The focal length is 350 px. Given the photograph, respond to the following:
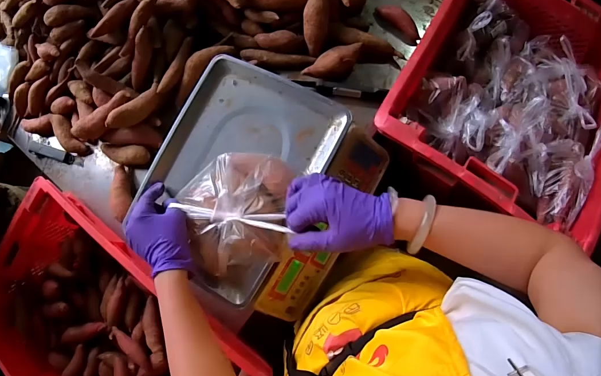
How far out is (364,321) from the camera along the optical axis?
0.386 meters

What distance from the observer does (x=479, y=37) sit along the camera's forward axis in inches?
27.80

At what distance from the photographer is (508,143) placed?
0.553 m

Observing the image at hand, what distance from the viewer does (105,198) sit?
648 millimetres

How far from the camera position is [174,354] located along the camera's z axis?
37.4 cm

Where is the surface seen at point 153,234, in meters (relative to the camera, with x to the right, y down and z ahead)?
(-0.192, 0.060, 0.433)

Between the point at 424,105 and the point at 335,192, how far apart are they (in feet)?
1.108

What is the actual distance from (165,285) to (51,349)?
0.551 meters

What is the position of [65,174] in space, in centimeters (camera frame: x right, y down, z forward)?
(-53.5, -4.5, 68.2)

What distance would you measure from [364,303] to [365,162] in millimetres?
241

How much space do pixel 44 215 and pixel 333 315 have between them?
2.111 feet

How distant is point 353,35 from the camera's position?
23.98 inches

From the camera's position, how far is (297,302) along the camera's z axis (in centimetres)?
55.6

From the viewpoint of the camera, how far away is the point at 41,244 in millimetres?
652

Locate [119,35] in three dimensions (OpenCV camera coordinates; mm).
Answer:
(-348, -326, 603)

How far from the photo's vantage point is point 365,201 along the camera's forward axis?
0.396 m
